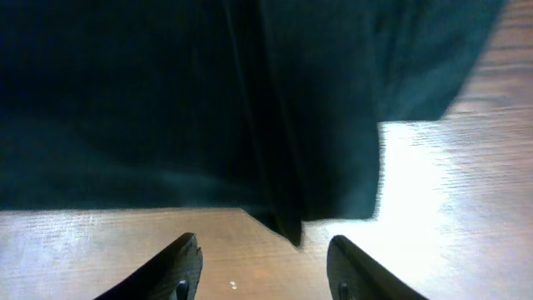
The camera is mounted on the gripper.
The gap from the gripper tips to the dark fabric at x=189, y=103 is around 6 centimeters.
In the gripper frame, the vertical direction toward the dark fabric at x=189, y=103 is up.
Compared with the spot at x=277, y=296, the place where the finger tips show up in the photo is higher.
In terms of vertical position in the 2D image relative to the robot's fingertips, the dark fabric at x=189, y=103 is further up.
